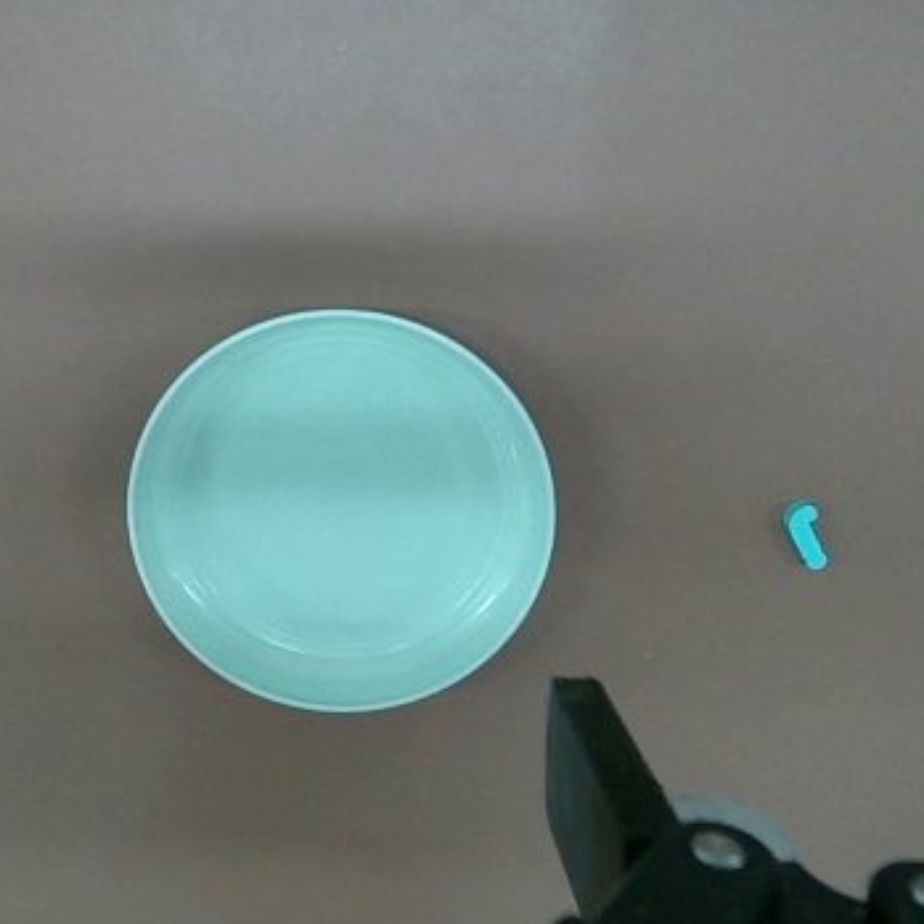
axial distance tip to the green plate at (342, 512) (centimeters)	32.9
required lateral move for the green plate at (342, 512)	right
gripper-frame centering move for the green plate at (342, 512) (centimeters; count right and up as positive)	[2.4, -6.3]
